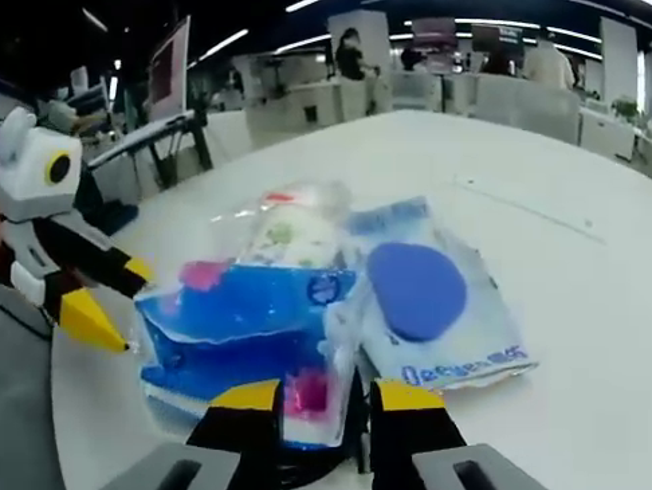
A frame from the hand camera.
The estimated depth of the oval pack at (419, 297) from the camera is 205 millimeters.
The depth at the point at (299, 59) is 4381 millimeters.
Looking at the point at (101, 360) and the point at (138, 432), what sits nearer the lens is the point at (138, 432).
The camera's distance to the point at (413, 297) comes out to 206 millimeters.
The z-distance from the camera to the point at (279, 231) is 216 millimeters.
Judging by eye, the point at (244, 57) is 4143 millimeters from the camera.
